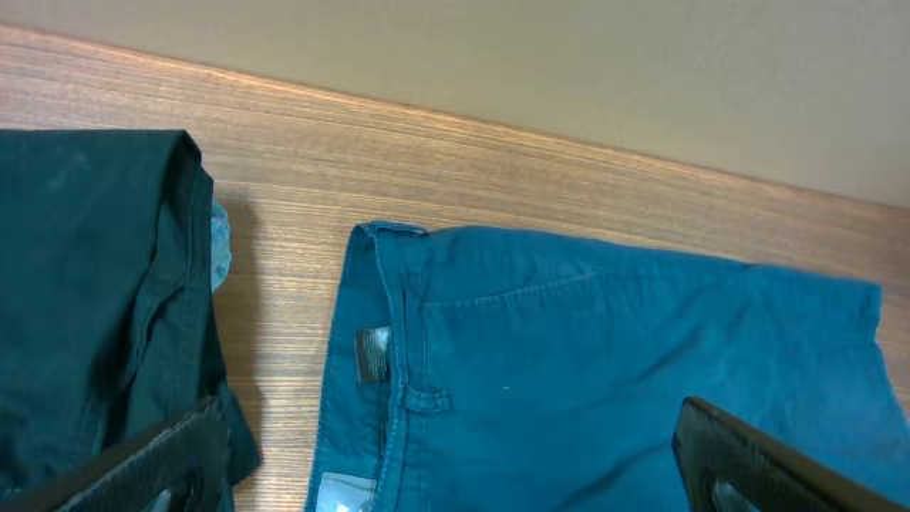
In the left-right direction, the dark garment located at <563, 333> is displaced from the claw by 3.2 in to the right.
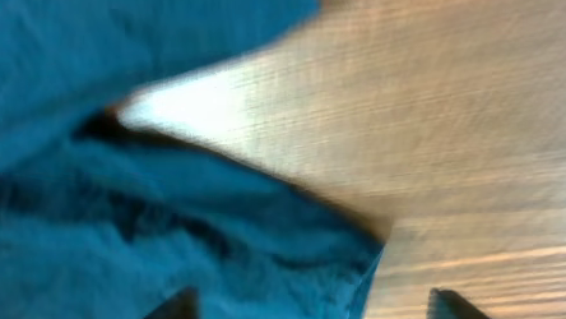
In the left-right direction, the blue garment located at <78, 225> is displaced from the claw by 5.5 in to the left.
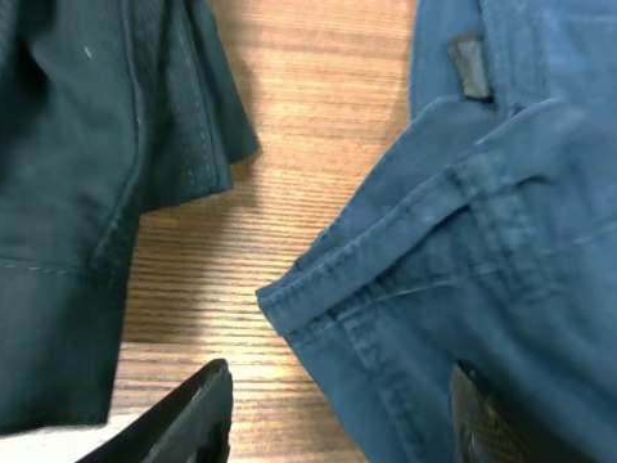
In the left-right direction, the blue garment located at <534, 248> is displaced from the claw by 1.9 in to the right.
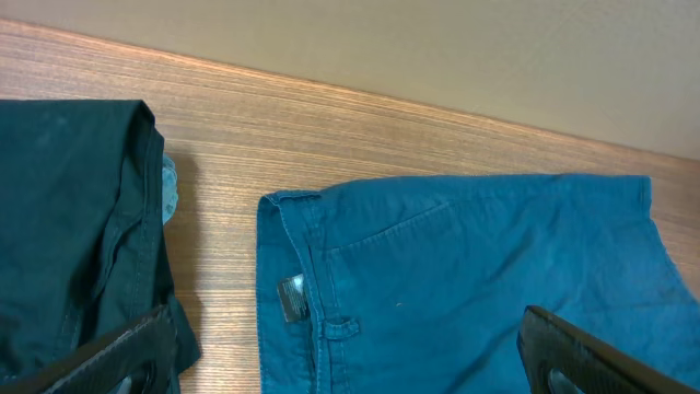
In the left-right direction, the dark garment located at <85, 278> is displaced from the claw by 6.5 in to the left.
